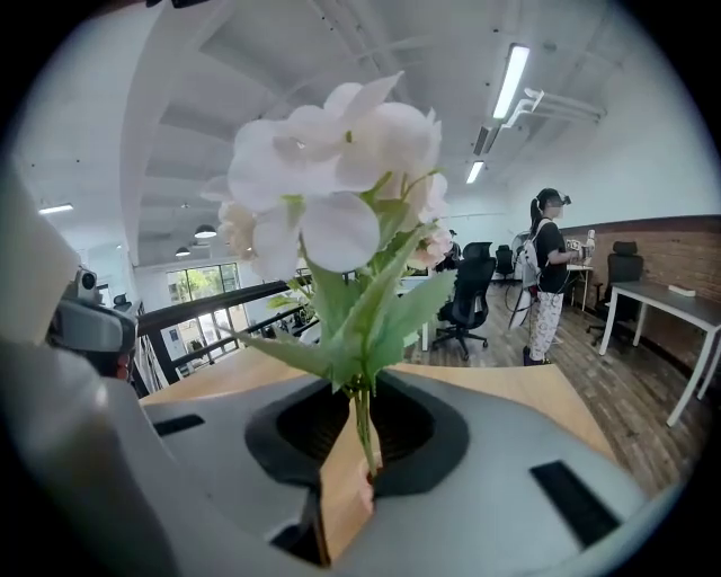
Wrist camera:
### What's the depth of the point at (480, 330) in this frame?
1.96 metres

### What is the depth value of the point at (468, 360)?
1.45 metres

### How far into the scene is the point at (466, 188), counting from the camera?
4.35 metres

### Which object lies further away from the lens, the point at (208, 243) or the point at (250, 361)?
The point at (208, 243)

### how far away is the point at (480, 330) from the point at (466, 188)
4.68 metres

